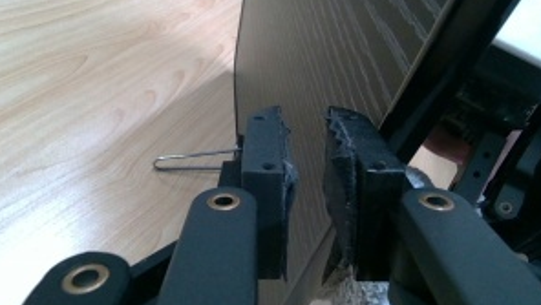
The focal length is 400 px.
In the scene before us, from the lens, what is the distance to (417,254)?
68 mm

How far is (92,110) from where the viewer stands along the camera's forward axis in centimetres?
31.4

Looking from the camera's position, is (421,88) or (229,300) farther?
(421,88)

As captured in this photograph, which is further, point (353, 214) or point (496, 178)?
point (496, 178)

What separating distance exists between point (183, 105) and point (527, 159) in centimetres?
27.8

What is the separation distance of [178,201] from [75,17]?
0.701ft

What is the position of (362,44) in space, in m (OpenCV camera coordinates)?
(0.024, -0.028, 0.101)

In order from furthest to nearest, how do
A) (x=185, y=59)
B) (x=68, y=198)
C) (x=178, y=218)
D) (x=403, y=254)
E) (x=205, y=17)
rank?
(x=205, y=17)
(x=185, y=59)
(x=178, y=218)
(x=68, y=198)
(x=403, y=254)

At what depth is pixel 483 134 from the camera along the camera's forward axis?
18.2 cm

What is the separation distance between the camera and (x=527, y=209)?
544 millimetres

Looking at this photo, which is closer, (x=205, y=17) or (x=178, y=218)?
(x=178, y=218)

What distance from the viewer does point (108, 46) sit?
0.37m

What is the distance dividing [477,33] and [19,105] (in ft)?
1.01

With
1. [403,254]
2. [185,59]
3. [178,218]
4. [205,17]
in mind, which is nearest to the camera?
[403,254]

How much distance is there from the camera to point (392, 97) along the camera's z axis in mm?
85

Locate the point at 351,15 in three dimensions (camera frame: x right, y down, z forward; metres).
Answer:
(0.024, -0.040, 0.114)

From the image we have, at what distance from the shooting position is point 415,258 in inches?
2.70

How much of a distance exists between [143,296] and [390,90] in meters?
0.06

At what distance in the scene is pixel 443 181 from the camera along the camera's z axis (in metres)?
0.52

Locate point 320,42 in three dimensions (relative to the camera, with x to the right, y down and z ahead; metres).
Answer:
(0.020, -0.045, 0.160)

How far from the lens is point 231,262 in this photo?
6.2cm

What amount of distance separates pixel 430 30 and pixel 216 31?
43.1cm

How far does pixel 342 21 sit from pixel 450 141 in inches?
4.21
